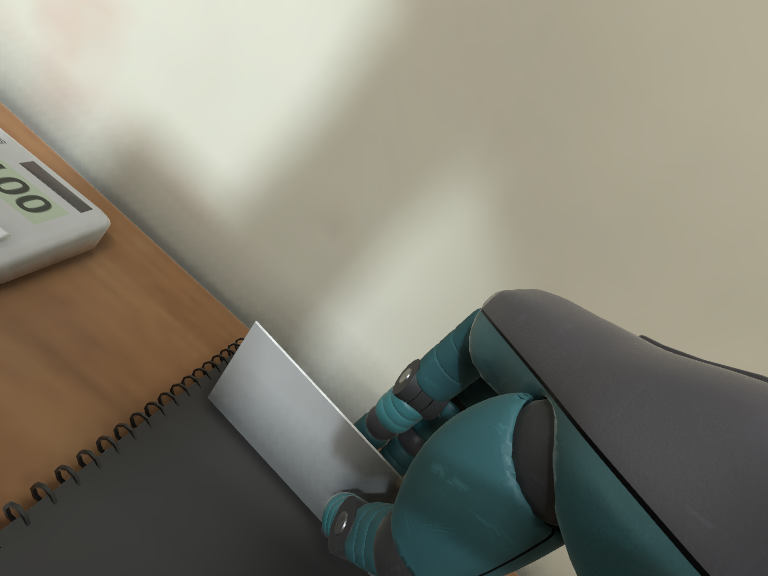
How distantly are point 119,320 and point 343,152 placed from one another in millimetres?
147

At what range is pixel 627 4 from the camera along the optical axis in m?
0.213

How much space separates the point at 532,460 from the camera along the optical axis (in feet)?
0.244

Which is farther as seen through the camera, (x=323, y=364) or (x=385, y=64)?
(x=323, y=364)

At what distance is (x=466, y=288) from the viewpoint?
0.264m

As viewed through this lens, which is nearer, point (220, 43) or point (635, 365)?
point (635, 365)

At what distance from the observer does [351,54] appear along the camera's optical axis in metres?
0.236

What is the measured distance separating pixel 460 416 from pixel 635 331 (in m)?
0.215

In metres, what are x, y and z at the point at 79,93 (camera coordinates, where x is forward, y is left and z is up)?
(0.264, 0.186, 0.119)

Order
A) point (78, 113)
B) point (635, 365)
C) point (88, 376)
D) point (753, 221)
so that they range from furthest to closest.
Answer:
1. point (78, 113)
2. point (753, 221)
3. point (88, 376)
4. point (635, 365)

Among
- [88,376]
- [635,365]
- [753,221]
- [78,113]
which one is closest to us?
[635,365]

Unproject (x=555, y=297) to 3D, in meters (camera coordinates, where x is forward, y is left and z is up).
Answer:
(0.115, -0.046, -0.003)

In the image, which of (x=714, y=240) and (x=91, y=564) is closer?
(x=91, y=564)

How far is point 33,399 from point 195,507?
0.229ft

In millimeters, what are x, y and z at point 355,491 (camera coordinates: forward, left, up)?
(161, 11, -76)

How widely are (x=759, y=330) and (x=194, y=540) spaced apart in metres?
0.304

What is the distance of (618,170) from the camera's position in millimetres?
234

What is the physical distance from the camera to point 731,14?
20.8cm

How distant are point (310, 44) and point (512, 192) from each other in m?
0.139

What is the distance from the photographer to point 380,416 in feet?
0.520

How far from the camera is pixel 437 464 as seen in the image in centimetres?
8.6

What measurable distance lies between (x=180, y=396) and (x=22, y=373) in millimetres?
55

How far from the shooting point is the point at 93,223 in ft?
0.696
